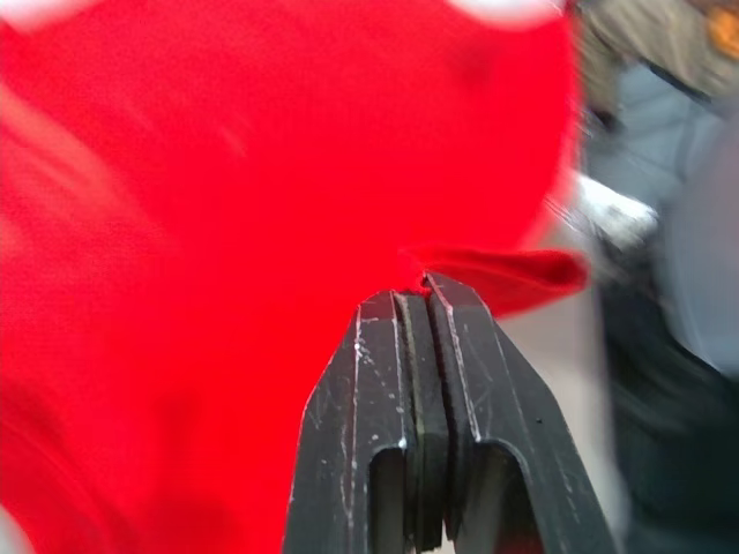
Operator: Which is at less depth: point <178, 72> or point <475, 339>?
A: point <475, 339>
B: point <178, 72>
Robot: A
Operator: Estimate the camera's range to point <582, 387>.
A: 12.1 cm
B: 23.2 cm
Robot: B
Operator: What's the spatial distance between point <22, 514> and point <51, 266>?
A: 9.1 cm
B: 17.1 cm
Robot: A
Operator: Point <22, 514> is less than 20 cm from camera, true?
A: No
B: Yes
Robot: B
